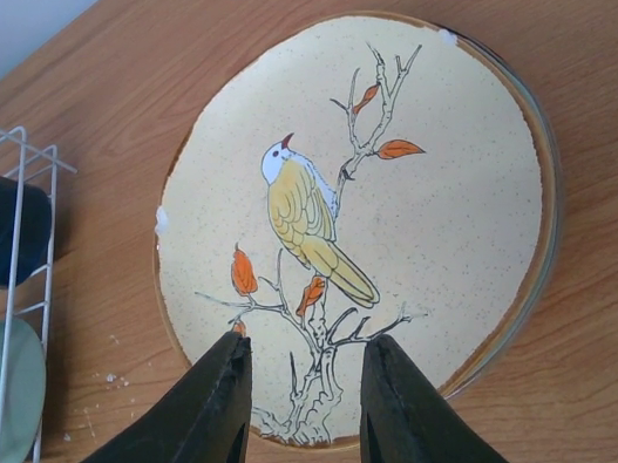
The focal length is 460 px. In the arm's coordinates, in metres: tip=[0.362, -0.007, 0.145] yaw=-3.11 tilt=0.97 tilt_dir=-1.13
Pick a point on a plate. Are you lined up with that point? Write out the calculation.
Plate: at (364, 189)
Going straight down, the gripper lands at: (433, 362)
Offset right in the image ≈ -0.025 m
Offset up in the image ≈ 0.074 m
Image right, in the arm's axes = (cos(yaw), sin(yaw)) = (cos(-3.11), sin(-3.11)) = (-1.000, -0.032)
Image up, in the arm's axes = (-sin(yaw), cos(yaw)) = (0.032, -1.000)
Move = offset right × image right + offset up × image up = -0.025 × (-1.000, -0.032) + 0.074 × (0.032, -1.000) = (0.027, -0.073) m
New position = tip + move = (0.362, -0.007) + (0.027, -0.073) = (0.389, -0.080) m
Length of the move = √(0.027² + (-0.073)²) = 0.078 m
Lined up (within 0.02 m)? 0.078 ≥ 0.02, so no
